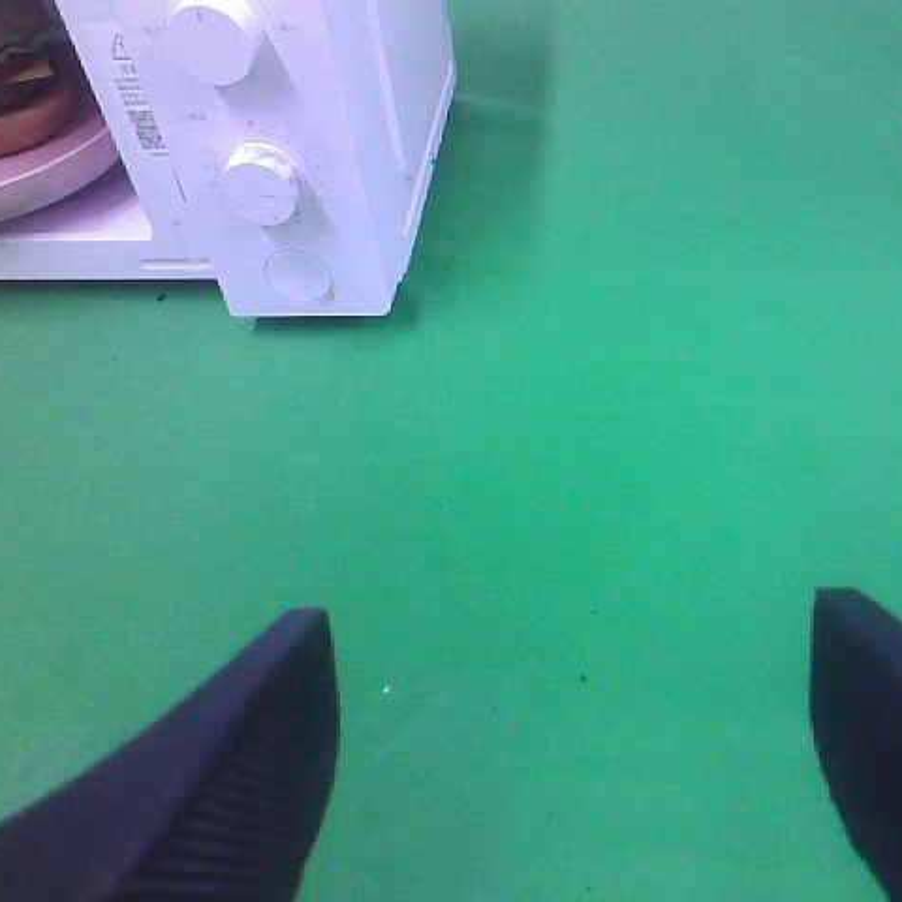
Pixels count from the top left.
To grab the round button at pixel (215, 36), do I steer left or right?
From the hand's current position, the round button at pixel (215, 36) is to the left.
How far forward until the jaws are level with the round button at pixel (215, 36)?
The remaining forward travel before the fingers are even with the round button at pixel (215, 36) is 0.331 m.
